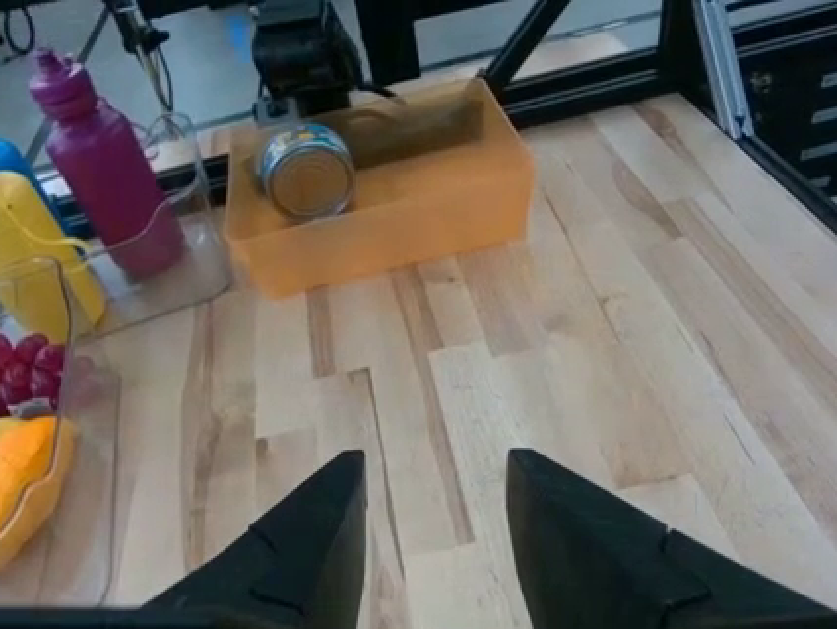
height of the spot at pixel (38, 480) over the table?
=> Around 3.8 centimetres.
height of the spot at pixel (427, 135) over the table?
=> Around 2.3 centimetres.
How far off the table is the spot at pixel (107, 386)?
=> Around 0.0 centimetres.
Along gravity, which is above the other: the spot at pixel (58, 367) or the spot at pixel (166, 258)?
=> The spot at pixel (58, 367).
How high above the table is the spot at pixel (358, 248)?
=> Around 3.1 centimetres.
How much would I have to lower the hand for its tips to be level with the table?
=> Around 24.7 centimetres.
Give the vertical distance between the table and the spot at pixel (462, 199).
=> Around 5.2 centimetres.
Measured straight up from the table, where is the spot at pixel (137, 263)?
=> Around 2.7 centimetres.
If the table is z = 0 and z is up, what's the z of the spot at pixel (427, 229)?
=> Around 3.3 centimetres.
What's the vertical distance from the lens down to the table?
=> Around 34.0 centimetres.
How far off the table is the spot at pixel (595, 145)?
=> Around 0.0 centimetres.
